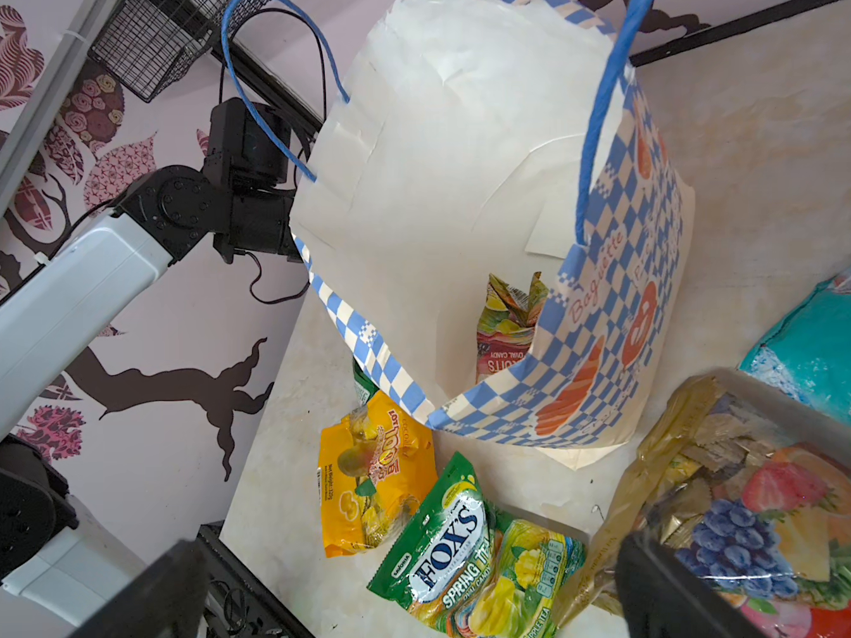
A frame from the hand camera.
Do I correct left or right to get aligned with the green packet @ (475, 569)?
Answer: right
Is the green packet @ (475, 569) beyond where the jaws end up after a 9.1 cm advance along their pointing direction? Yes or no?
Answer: Yes.
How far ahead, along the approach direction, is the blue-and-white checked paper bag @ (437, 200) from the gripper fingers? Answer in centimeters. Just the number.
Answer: 40.4
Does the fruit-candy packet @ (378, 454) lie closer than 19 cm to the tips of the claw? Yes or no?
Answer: No.
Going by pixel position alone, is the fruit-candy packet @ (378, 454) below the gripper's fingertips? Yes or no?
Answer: No.
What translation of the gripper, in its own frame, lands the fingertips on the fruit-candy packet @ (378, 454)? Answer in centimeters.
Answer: 4.0 left, 24.4 down, 29.4 forward
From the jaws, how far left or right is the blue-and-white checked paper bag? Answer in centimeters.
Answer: 2.4 right
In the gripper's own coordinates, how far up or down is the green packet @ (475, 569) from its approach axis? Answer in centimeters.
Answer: 27.1 down
